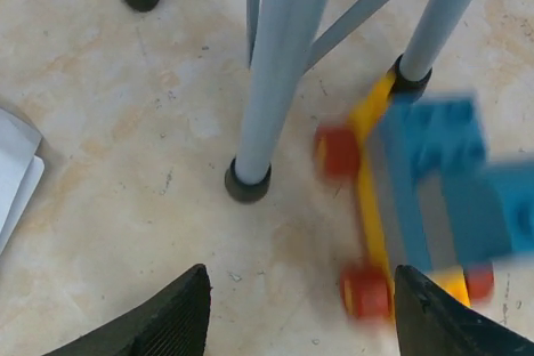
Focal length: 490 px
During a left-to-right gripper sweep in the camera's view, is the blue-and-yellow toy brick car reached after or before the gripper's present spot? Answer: after
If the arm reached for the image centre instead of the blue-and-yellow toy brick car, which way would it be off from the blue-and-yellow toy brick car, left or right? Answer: left
